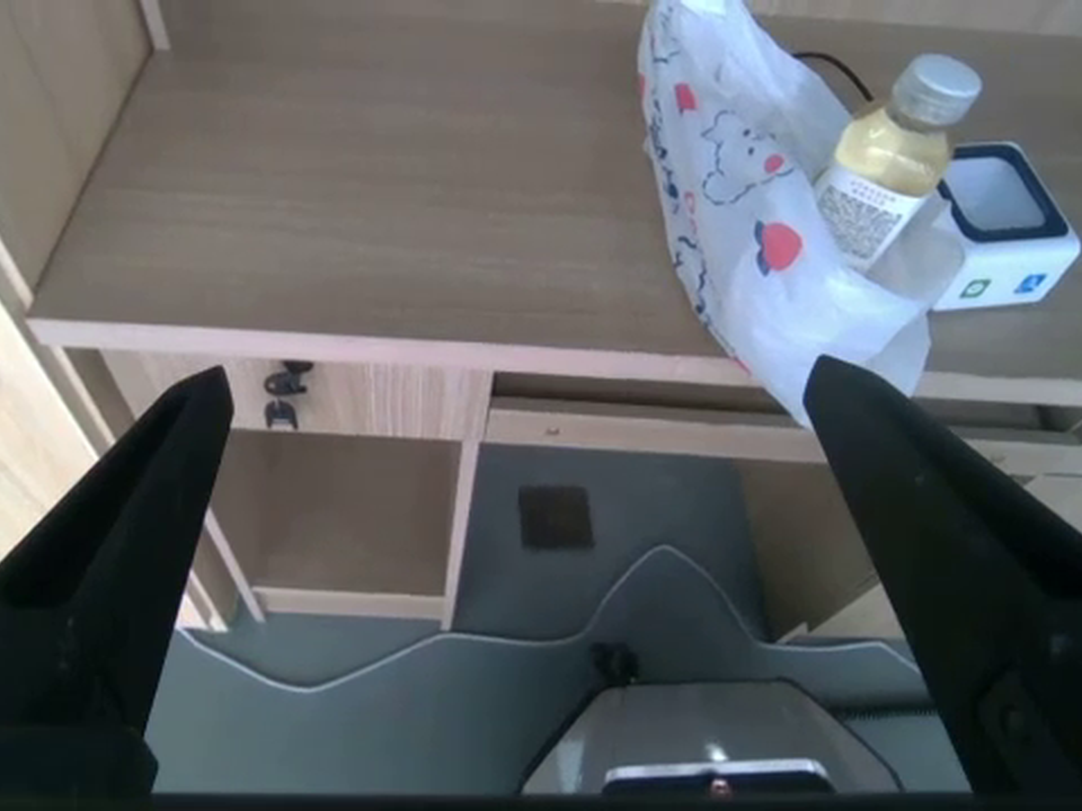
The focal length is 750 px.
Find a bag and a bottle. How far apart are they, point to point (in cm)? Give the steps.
Bag: pixel (745, 113), depth: about 45.2 cm
Bottle: pixel (884, 172), depth: about 43.1 cm
Offset across the image: about 8.5 cm
Depth offset = 45.2 - 43.1 = 2.1 cm
Distance = sqrt(offset across the image^2 + depth offset^2) = sqrt(8.5^2 + 2.1^2) = 8.8 cm
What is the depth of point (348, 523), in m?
1.07
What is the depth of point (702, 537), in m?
1.23
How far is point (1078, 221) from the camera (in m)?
0.63
